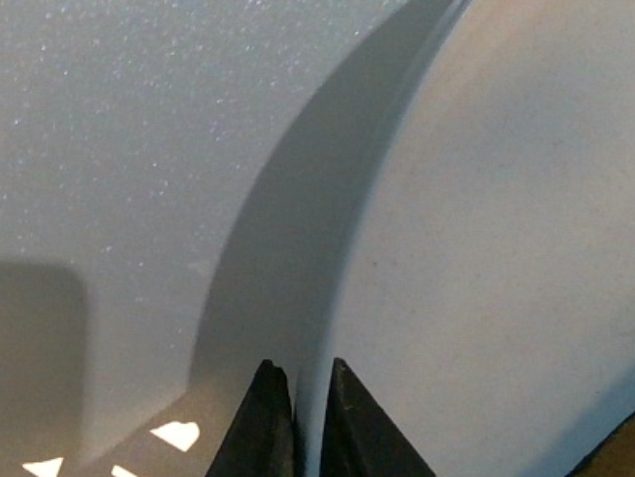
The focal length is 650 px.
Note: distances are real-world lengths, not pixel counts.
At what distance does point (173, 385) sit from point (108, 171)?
36mm

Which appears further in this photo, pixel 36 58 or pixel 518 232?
pixel 518 232

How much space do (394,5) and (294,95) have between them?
2.2cm

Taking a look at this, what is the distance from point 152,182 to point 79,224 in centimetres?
1.3

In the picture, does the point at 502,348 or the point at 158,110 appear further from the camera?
the point at 502,348

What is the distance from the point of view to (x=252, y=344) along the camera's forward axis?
0.11 m

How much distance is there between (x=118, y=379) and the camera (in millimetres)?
100

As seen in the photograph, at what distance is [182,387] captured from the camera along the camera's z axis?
0.341ft

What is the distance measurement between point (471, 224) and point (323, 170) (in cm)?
2.6

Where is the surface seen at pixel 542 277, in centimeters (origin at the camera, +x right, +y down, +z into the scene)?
(3.9, 0.7, 11.8)

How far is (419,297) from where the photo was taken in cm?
10.7

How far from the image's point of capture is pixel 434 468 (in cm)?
11.4

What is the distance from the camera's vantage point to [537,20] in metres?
0.11

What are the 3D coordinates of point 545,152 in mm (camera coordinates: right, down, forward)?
(38, -15, 114)

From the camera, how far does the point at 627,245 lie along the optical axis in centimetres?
12.5

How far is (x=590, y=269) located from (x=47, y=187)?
0.312 feet

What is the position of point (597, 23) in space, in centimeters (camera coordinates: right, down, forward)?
(4.7, -3.6, 11.5)

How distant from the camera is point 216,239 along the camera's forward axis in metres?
0.10

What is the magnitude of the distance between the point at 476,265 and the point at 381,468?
4.6 cm

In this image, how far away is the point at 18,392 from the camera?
0.311 feet
